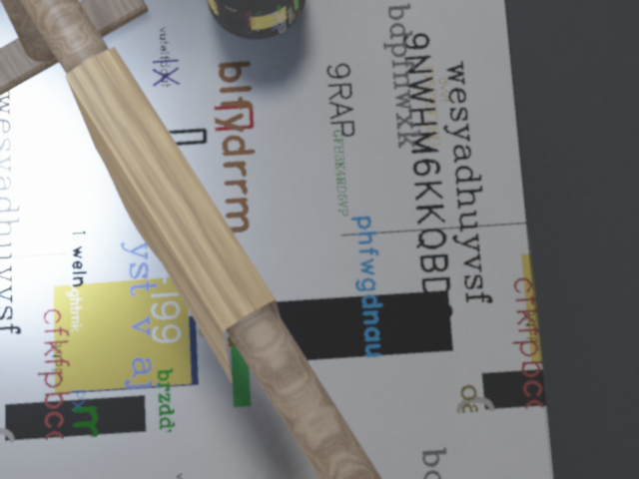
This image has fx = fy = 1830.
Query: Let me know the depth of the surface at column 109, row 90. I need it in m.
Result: 1.00
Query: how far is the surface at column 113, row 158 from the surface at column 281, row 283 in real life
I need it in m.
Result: 0.31
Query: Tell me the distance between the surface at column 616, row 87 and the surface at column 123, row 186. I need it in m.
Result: 1.13
